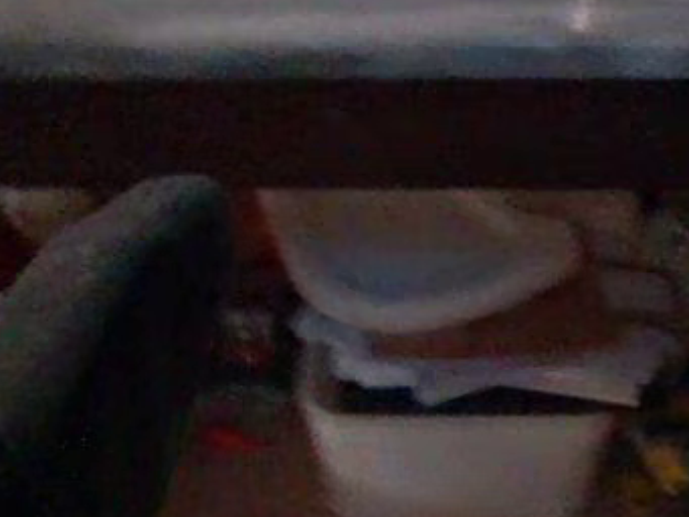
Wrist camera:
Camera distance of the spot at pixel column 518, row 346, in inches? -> roughly 30.6 in
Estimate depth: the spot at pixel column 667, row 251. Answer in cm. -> roughly 86.6 cm
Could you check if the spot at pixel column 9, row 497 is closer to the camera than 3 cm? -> no
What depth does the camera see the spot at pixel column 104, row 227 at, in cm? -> roughly 8.3 cm
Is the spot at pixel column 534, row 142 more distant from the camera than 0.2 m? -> yes
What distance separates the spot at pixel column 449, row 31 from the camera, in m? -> roughly 0.314 m
